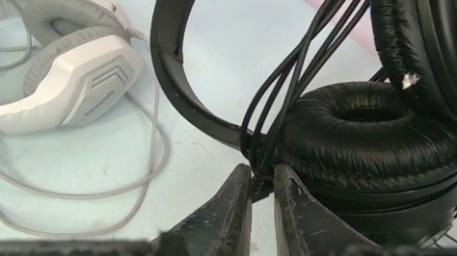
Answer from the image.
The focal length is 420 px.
(1) Suppose each object is pasted where the other one was. Is the white headset located at (88, 64) now to the left or right of the black earcup located at (361, 146)?
Solution: right
(2) After turning the picture upside down, would the white headset located at (88, 64) end up nearer the bottom edge than the black earcup located at (361, 146)?
Solution: yes
(3) Which way in the image should the black earcup located at (361, 146) be dragged so it ends up nearer the straddled ear cup located at (91, 34), right or left?
Solution: left
(4) Suppose a laser rangefinder on the camera measures both. Which reflection returns later, the black earcup located at (361, 146) or the straddled ear cup located at (91, 34)?
Solution: the straddled ear cup
